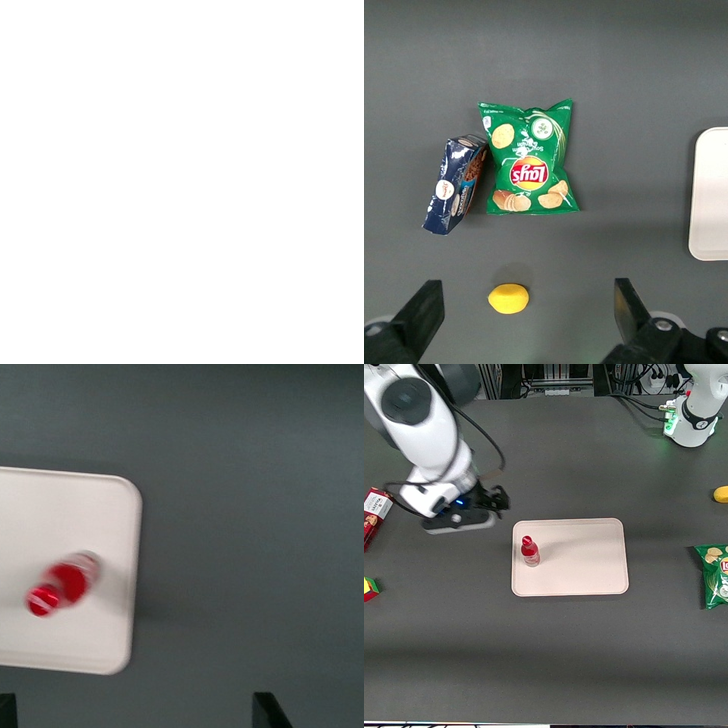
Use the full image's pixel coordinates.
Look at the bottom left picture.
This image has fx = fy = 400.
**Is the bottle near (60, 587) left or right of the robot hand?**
left

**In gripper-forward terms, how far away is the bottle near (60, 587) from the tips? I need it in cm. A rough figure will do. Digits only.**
24

